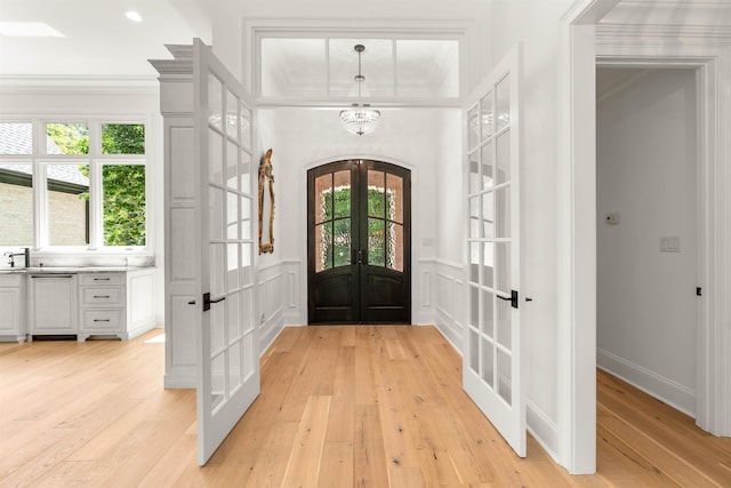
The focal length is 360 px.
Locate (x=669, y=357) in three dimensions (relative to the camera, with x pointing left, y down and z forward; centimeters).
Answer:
(-230, 86, 273)

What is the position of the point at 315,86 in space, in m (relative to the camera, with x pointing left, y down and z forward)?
(0.44, -1.41, 3.23)

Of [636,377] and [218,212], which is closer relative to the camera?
[218,212]

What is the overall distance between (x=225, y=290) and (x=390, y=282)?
328cm

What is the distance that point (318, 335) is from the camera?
4719 millimetres

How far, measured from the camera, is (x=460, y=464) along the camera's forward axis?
1977mm

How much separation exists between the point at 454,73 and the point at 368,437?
3.07 meters

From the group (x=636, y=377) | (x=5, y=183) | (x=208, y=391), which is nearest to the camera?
(x=208, y=391)

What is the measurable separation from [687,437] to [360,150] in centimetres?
447

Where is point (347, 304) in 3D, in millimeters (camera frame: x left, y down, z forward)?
(261, 892, 5316)

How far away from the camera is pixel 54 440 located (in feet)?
7.41

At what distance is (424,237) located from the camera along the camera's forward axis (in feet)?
17.3

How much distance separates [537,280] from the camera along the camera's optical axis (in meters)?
2.25

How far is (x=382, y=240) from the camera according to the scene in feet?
17.5

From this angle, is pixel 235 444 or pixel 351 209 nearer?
pixel 235 444

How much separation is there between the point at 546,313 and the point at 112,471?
2588mm

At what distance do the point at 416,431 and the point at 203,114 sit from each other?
2307mm

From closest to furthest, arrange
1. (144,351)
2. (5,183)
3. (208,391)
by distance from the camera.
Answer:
(208,391) < (144,351) < (5,183)

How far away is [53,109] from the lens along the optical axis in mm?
4992

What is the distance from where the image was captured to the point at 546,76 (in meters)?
2.16

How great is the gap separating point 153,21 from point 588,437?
4.99 m

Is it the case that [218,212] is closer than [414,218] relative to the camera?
Yes

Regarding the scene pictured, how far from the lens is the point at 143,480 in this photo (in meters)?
1.86
